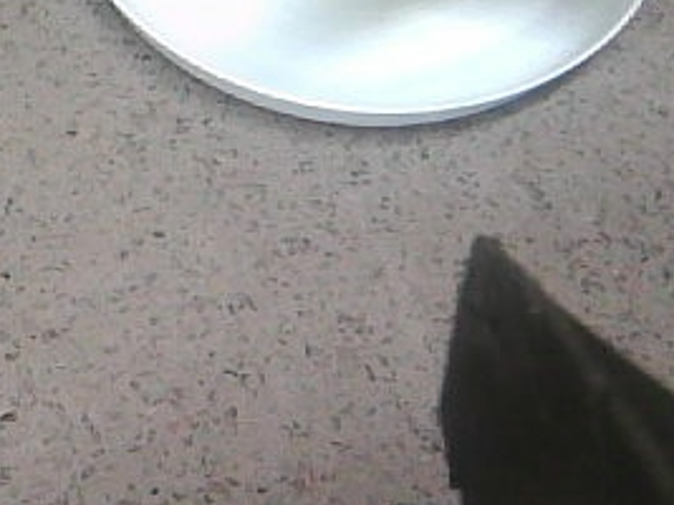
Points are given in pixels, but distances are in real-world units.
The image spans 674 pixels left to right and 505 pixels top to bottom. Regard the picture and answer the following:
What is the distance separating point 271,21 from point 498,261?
0.828 feet

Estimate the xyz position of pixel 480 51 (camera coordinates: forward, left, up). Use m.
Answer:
(0.361, -0.041, 0.058)

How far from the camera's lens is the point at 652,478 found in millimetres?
88

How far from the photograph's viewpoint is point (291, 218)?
0.332 metres

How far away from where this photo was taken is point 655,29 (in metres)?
0.379

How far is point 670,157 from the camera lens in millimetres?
357

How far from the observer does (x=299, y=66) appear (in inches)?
13.79

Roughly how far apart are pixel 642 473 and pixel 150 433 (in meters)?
0.222

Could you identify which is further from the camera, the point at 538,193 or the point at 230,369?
the point at 538,193

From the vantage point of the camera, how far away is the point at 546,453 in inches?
4.10

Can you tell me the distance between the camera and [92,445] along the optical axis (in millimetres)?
296

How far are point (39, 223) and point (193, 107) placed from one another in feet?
0.183

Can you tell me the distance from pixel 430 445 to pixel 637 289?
0.071m

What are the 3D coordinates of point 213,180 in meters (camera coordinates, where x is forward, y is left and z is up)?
(0.335, 0.033, 0.019)

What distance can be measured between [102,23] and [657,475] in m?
0.291

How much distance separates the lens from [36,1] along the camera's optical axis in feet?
1.165

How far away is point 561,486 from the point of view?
0.102 meters

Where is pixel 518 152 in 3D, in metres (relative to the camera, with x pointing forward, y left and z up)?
(0.351, -0.050, 0.028)
